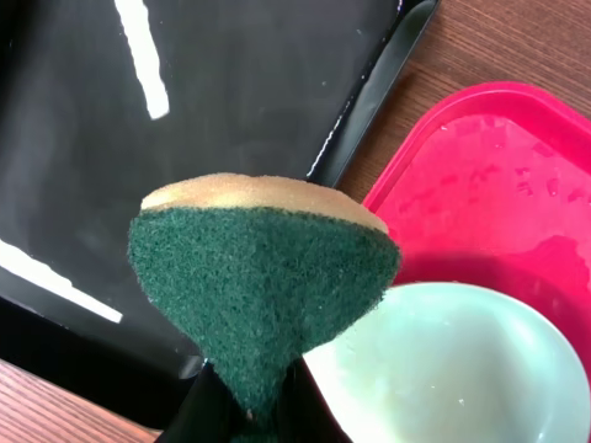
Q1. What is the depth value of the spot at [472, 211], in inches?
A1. About 9.0 inches from the camera.

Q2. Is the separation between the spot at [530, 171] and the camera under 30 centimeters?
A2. Yes.

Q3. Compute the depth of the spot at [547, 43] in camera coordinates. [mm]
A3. Close to 213 millimeters.

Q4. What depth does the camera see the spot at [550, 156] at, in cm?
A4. Depth: 22.2 centimeters.

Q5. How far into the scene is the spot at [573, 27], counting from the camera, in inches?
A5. About 8.3 inches.

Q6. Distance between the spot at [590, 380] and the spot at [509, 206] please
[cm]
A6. roughly 12.4 centimeters

